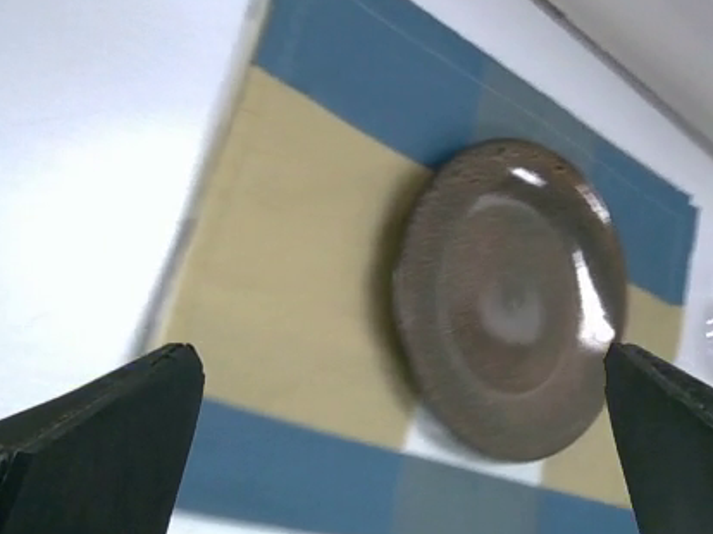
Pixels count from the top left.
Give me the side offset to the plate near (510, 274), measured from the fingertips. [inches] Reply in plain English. With respect to the gripper tips, the lateral displacement of the plate is 2.7 inches to the right.
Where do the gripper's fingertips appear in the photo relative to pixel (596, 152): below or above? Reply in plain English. In the photo, the gripper's fingertips are below pixel (596, 152).
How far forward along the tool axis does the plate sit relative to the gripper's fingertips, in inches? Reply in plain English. In the gripper's forward direction, the gap from the tips to the plate measures 9.8 inches.
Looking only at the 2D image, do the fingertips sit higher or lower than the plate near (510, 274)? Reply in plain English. In the 2D image, the fingertips appear lower than the plate near (510, 274).
